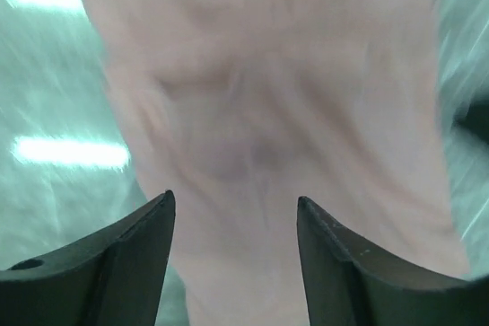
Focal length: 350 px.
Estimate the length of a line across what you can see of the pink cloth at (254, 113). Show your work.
Actual span ≈ 22.9 cm
Edges: (131, 151), (436, 59)
Apparent span = sqrt((436 - 131)^2 + (151 - 59)^2) = 319 px
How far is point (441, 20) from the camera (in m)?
0.253
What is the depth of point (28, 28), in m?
0.204
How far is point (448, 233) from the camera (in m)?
0.301
